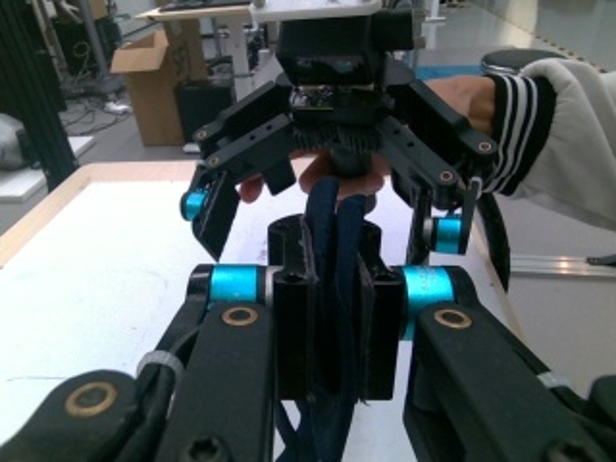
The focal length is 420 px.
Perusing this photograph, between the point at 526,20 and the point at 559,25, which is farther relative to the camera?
the point at 526,20

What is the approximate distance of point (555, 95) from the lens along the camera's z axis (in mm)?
259

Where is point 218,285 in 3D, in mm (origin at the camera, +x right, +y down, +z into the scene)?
(-19, 11, 85)

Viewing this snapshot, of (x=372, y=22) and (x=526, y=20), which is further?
(x=526, y=20)

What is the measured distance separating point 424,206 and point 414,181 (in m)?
0.02

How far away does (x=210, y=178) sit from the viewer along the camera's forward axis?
0.21 meters

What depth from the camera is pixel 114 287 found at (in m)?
0.40

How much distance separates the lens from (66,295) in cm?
39.4

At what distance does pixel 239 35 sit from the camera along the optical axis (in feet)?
6.01

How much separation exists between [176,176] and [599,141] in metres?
0.53

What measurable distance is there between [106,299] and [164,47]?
1.94 meters

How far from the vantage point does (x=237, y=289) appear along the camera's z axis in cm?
8.5

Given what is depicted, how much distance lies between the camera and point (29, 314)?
37.4 cm

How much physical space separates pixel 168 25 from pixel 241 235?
1950mm

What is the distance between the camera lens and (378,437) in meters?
0.28

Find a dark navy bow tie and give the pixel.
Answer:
(337, 251)

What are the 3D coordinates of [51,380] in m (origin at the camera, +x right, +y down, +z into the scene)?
(-0.203, 0.118, 0.314)

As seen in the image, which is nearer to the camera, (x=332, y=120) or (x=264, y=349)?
(x=264, y=349)
